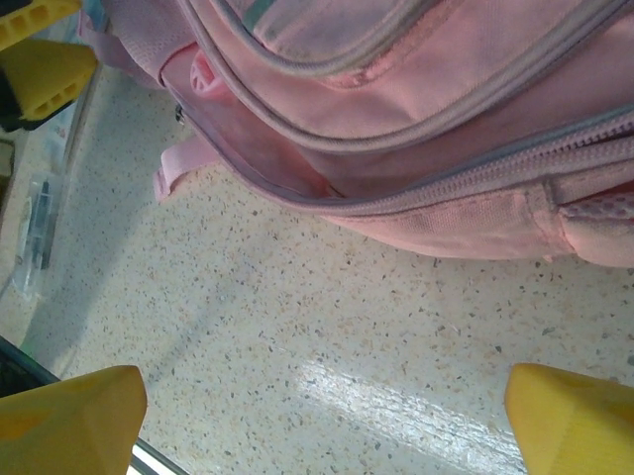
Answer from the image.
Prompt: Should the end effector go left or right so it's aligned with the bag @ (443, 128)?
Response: Right.

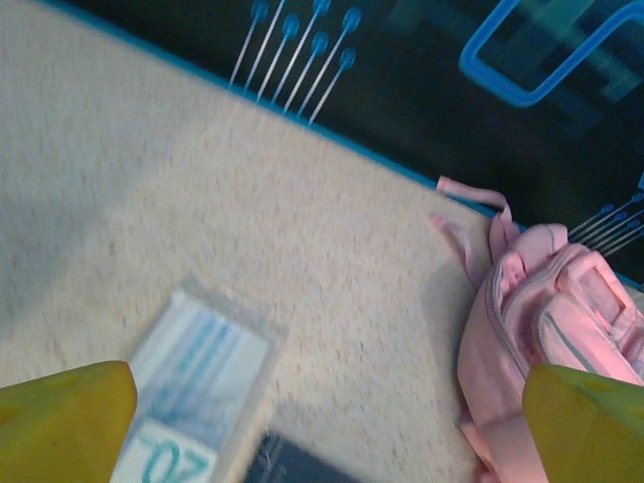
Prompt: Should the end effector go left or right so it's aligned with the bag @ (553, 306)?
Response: Right.

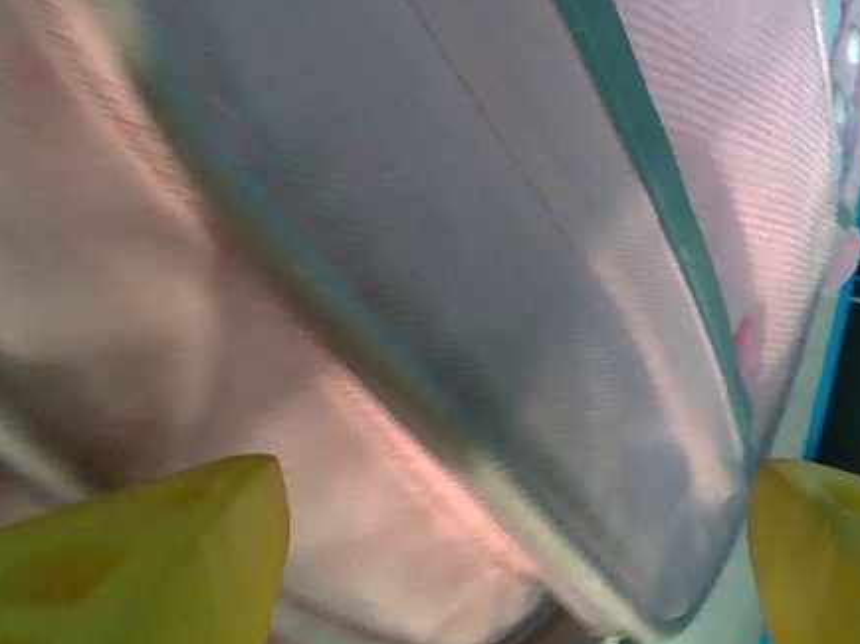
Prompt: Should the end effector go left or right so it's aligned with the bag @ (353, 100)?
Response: Left.

